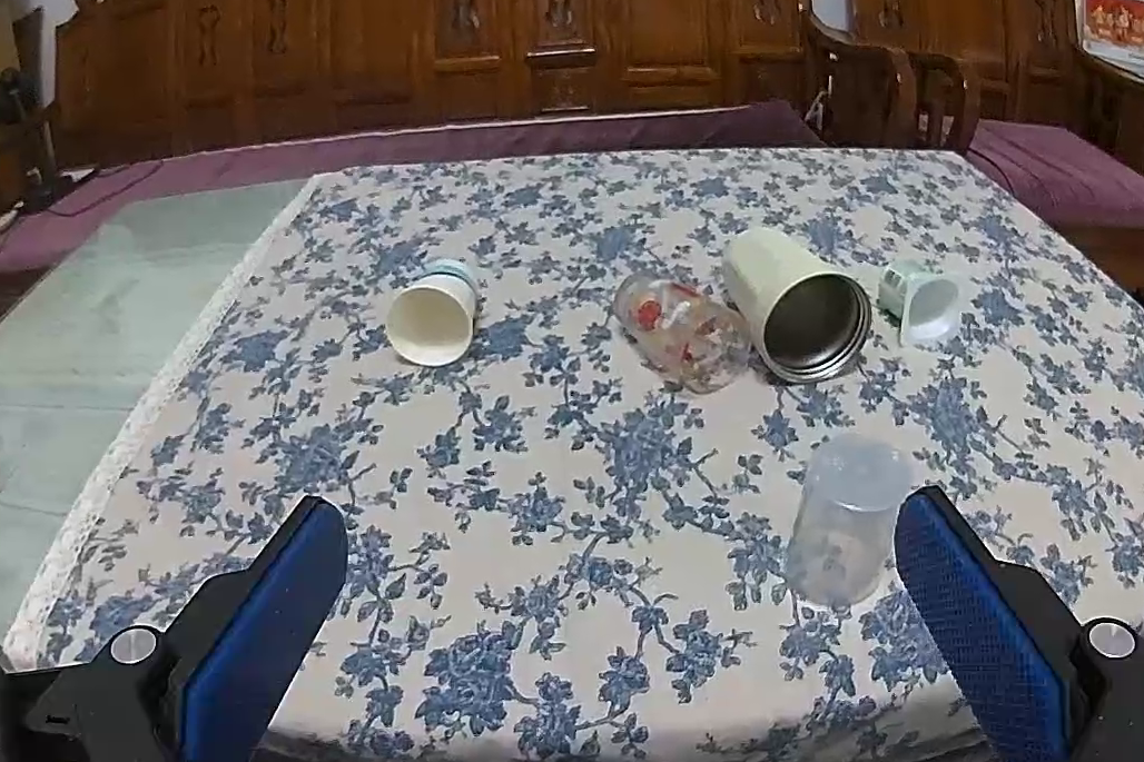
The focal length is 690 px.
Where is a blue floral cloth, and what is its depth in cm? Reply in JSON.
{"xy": [514, 530], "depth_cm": 39.0}
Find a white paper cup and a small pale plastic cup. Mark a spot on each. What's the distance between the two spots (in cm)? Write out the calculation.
White paper cup: pixel (431, 315), depth ≈ 52.2 cm
Small pale plastic cup: pixel (920, 307), depth ≈ 53.5 cm
Gap in the image plane ≈ 39.8 cm
Depth gap = 53.5 - 52.2 = 1.3 cm
Straight-line distance = √(gap in the image plane² + depth gap²) = √(39.8² + 1.3²) = 39.8 cm
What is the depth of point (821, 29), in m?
1.368
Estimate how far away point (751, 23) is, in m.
1.491
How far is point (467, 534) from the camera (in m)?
0.386
